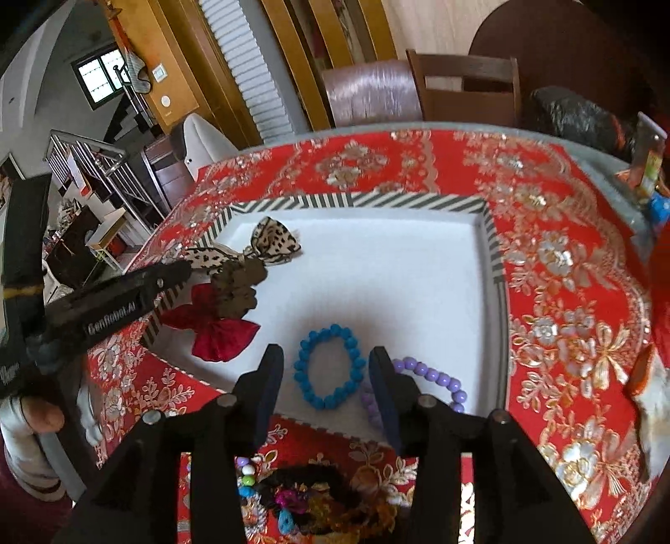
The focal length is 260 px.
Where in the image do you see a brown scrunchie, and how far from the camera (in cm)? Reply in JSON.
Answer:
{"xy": [237, 287], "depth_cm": 25.1}

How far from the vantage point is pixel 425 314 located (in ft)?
0.648

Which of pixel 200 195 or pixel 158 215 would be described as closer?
pixel 200 195

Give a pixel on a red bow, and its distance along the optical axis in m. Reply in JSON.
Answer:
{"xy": [218, 333], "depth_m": 0.227}

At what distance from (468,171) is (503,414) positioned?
354mm

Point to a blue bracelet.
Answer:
(329, 366)

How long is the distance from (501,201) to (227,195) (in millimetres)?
470

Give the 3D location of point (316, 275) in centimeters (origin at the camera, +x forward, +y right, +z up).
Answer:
(25.7, -0.7, 1.1)

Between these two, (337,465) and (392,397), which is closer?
(392,397)

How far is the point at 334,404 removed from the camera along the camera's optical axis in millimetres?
170

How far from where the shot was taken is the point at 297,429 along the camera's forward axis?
17.2 cm

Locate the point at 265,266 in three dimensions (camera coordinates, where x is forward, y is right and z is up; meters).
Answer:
(0.287, -0.066, 0.023)

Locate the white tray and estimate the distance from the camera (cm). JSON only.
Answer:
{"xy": [419, 268], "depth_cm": 22.6}

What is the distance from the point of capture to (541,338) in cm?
15.1

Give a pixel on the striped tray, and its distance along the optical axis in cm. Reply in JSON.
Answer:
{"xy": [419, 202], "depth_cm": 24.4}

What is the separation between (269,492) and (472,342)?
18.6cm

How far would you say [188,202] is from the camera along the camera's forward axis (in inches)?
20.40

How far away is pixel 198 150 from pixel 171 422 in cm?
106.8

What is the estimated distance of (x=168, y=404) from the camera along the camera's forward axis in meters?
0.212

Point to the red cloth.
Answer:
[565, 272]

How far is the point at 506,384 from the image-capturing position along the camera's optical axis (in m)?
0.116

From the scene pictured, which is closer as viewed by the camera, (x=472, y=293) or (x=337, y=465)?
(x=337, y=465)

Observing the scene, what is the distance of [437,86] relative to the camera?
60.2cm
